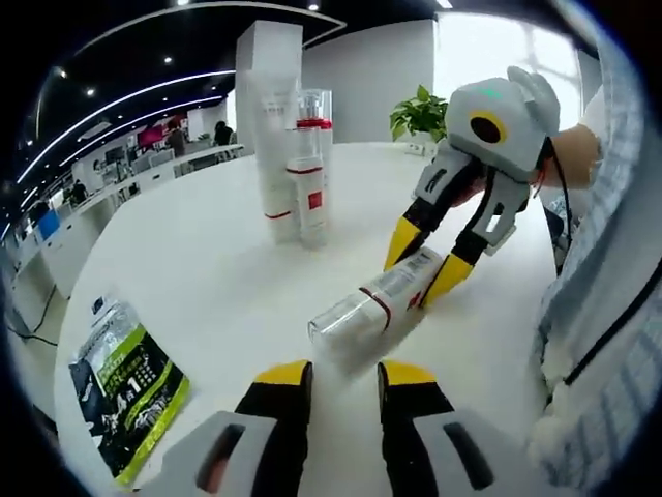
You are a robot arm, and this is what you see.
camera-to-point (180, 339) distance: 12.6 centimeters.
distance camera to point (262, 274): 19.2 centimeters.
point (408, 270) depth (from camera): 15.3 centimeters.
point (296, 205) distance from viewpoint: 21.8 centimeters.
deeper of point (187, 314) and point (392, 98): Point (392, 98).
Euclidean distance point (415, 116) to point (187, 314): 114.2 centimeters.
point (415, 116) distance from lens: 85.0 centimeters.
